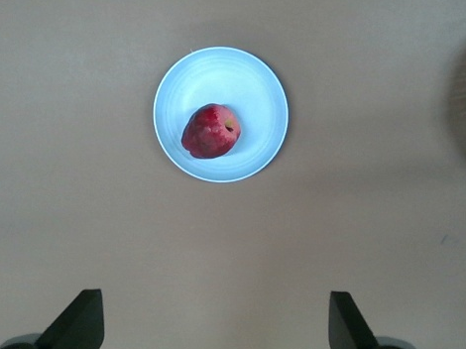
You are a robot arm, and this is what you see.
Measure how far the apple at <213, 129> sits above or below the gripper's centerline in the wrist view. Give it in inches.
3.3 up
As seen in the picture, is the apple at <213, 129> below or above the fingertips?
above
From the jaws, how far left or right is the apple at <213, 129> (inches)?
1.0 left
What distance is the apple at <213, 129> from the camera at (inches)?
20.8
